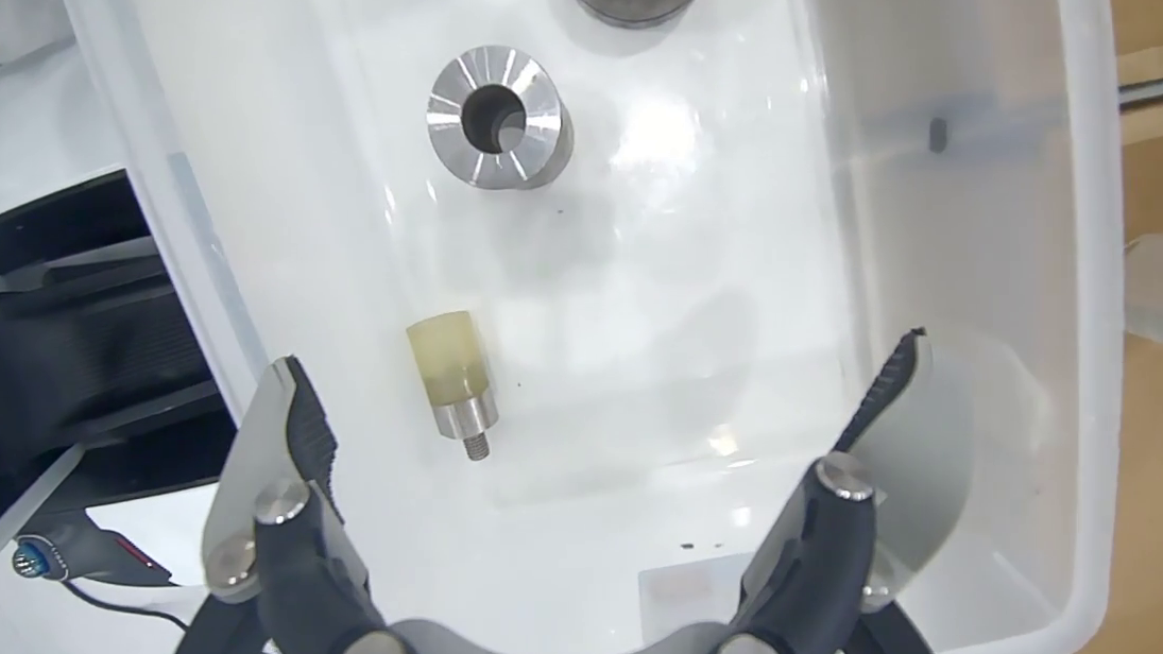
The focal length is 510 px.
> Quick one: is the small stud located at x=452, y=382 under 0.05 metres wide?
yes
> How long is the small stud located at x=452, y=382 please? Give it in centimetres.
It measures roughly 6.5 centimetres.
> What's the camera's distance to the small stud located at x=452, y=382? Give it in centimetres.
Maybe 20.3 centimetres.
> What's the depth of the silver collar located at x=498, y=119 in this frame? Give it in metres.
The camera is 0.151 metres from the silver collar located at x=498, y=119.
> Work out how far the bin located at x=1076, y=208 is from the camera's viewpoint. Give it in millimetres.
Estimated at 94 millimetres.
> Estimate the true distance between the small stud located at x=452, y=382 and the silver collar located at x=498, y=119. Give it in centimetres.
Straight line: 10.3 centimetres.
